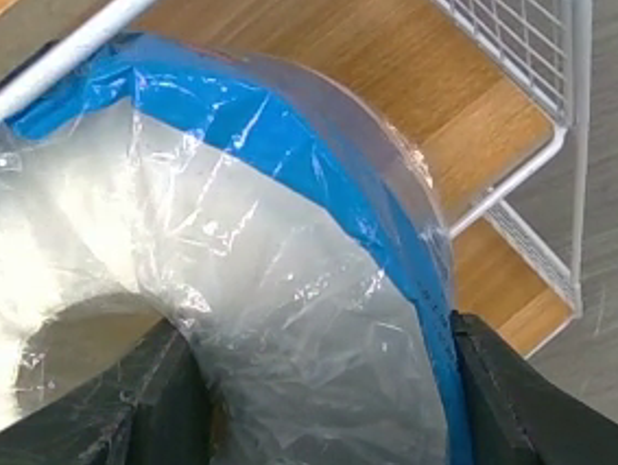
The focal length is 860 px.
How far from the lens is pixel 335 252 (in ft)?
0.378

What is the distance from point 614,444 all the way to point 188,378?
5.9 centimetres

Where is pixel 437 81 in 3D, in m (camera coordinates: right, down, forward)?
(0.040, -0.047, 0.263)

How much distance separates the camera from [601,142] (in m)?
0.500

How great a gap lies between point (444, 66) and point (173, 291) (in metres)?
0.165

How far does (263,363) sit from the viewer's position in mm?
121

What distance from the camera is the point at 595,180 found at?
0.495 meters

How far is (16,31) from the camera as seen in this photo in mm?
107

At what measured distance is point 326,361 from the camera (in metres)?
0.119

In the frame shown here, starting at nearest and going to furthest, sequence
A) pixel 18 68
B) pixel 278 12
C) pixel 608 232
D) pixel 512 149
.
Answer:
pixel 18 68
pixel 512 149
pixel 278 12
pixel 608 232

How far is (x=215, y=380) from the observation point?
12.5 centimetres

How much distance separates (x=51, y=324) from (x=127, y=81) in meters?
0.039

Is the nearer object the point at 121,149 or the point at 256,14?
the point at 121,149

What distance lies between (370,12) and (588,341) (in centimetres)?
26.9

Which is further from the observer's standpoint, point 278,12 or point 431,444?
point 278,12

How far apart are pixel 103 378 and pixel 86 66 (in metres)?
0.042

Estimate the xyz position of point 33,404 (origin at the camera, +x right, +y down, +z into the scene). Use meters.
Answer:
(-0.043, 0.027, 0.135)

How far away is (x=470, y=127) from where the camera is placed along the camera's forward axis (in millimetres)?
255

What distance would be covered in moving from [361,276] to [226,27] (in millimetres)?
197

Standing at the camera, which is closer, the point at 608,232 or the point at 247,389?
the point at 247,389

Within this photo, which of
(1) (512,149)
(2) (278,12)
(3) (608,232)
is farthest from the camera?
(3) (608,232)

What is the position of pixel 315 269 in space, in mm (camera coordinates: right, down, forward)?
(1, 5, 116)

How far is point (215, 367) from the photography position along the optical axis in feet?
0.407
